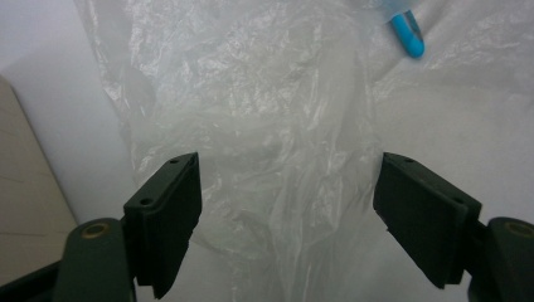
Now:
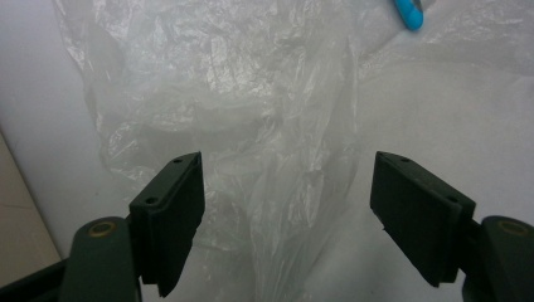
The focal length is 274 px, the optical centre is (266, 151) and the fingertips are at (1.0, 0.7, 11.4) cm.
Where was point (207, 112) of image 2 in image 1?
[228, 135]
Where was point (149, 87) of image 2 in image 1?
[177, 117]
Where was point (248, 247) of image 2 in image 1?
[273, 256]
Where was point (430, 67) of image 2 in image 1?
[433, 91]
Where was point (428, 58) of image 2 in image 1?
[431, 83]
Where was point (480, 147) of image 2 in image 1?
[487, 165]
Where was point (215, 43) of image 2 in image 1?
[235, 72]
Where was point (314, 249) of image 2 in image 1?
[341, 255]
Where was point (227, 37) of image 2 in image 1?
[245, 66]
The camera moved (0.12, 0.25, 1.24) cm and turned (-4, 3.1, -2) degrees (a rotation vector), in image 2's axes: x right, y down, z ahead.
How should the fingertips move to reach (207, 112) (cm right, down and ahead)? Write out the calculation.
Same point in image 1: (228, 135)
Lens distortion: small
Without the rotation = (228, 135) rotated by (4, -3.1, 2) degrees = (213, 114)
Shift in x = 213 - 207 = 6 px, too small to triangulate
Estimated depth ≈ 13.5 cm
Right of the camera = (x - centre x) * depth / focal length = (207 - 266) * 13.5 / 274 = -2.9 cm
Down from the camera = (y - centre y) * depth / focal length = (112 - 151) * 13.5 / 274 = -1.9 cm
Offset = (right, down, depth) - fingertips = (-2.9, -1.9, 13.5) - (1.0, 0.7, 11.4) = (-3.9, -2.6, 2.1) cm
Between the fingers? no
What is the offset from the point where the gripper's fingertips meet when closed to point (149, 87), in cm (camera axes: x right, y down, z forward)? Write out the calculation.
Same point in image 1: (177, 117)
Lens distortion: small
Without the rotation = (177, 117) rotated by (4, -3.1, 2) degrees = (161, 93)
Shift in x = 161 - 149 = 12 px
Pixels from centre = 161 - 266 = -105 px
Depth = (focal length * move right - pixels from centre * move ahead) / shift = (274 * 0.12 - (-105) * 1.24) / 12 = (32.88 - (-130.2)) / 12 = 163.08 / 12 = 13.6 cm
Right of the camera = (x - centre x) * depth / focal length = (149 - 266) * 13.6 / 274 = -5.8 cm
Down from the camera = (y - centre y) * depth / focal length = (87 - 151) * 13.6 / 274 = -3.2 cm
Offset = (right, down, depth) - fingertips = (-5.8, -3.2, 13.6) - (1.0, 0.7, 11.4) = (-6.8, -3.9, 2.2) cm
Between the fingers? no
